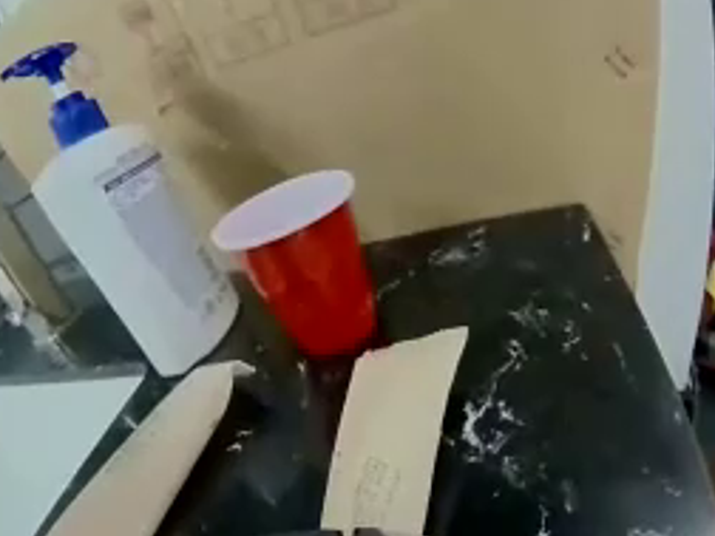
How much distance separates the camera from the red plastic cup seen at (302, 262) (metres)? Number only. Answer: 0.188
Give me the longest visible dimension of the red plastic cup seen at (302, 262). Answer in metres. Number only. Answer: 0.094
Is the width of the red plastic cup seen at (302, 262) above 0.1 m? Return a boolean. Answer: False
If I'm looking through this camera, how far away is the black white-veined marble worktop seen at (566, 355) (metres)? Number only. Answer: 0.174
